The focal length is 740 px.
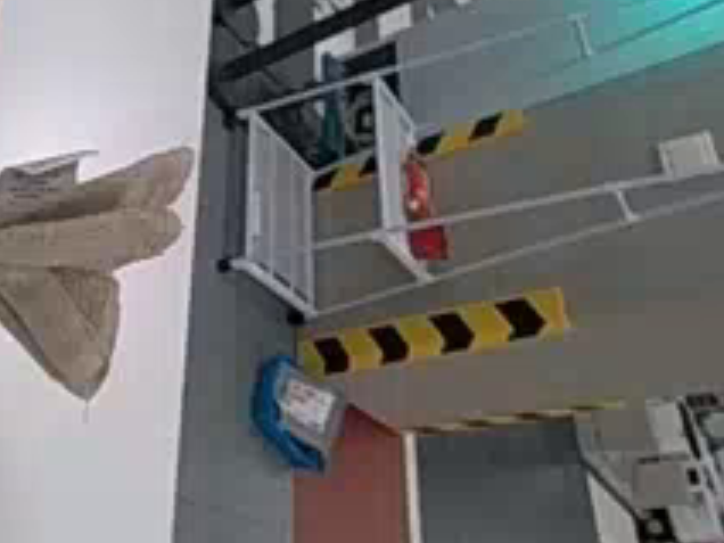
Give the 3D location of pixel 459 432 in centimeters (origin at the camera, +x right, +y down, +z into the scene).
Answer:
(44.4, 77.0, 373.1)

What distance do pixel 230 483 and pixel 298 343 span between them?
57.1cm

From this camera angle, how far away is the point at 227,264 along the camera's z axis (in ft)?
6.757

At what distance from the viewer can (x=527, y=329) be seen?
2091 millimetres

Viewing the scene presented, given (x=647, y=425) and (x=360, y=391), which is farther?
(x=647, y=425)

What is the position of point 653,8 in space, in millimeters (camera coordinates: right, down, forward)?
(826, -763, 2278)

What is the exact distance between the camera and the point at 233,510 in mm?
1870

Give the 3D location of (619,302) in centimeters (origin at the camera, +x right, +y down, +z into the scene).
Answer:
(63.0, 7.4, 199.7)

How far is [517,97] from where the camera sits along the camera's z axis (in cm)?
237.9

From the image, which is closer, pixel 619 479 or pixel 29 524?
pixel 29 524

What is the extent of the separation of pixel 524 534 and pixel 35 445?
168.81 inches

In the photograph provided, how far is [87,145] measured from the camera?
0.448 metres

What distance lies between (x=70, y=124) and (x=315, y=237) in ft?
6.711

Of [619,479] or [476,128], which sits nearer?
[476,128]

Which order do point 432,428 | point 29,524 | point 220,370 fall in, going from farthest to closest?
point 432,428
point 220,370
point 29,524

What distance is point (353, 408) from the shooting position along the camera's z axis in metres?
2.663

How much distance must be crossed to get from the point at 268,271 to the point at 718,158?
1.204 metres

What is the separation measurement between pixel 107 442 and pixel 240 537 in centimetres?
157.7

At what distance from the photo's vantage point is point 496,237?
220.2cm

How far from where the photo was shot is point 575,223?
2123 millimetres

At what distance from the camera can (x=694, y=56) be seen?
2.191m

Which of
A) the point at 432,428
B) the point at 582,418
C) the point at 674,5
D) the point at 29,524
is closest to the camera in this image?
the point at 29,524

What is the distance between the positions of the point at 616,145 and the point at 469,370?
765 millimetres
